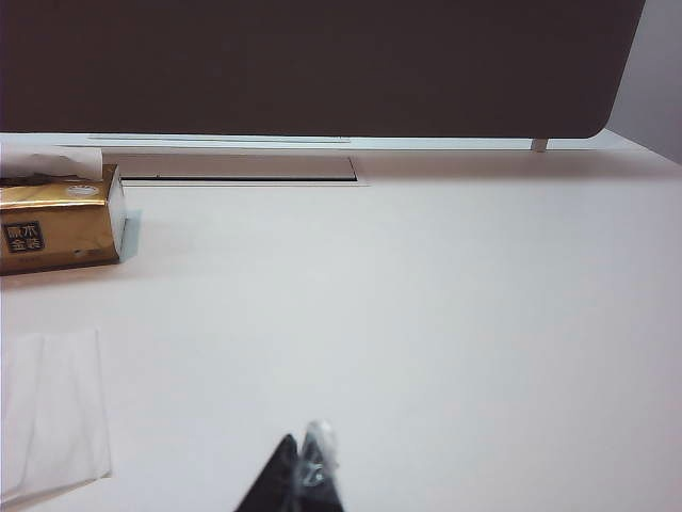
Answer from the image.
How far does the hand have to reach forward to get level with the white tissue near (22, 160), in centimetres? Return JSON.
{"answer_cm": 32.0}
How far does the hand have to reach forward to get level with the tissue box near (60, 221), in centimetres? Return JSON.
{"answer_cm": 28.7}
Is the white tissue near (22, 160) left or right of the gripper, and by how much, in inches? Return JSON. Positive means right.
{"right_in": -10.6}
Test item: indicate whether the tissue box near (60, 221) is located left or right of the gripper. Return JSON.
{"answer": "left"}
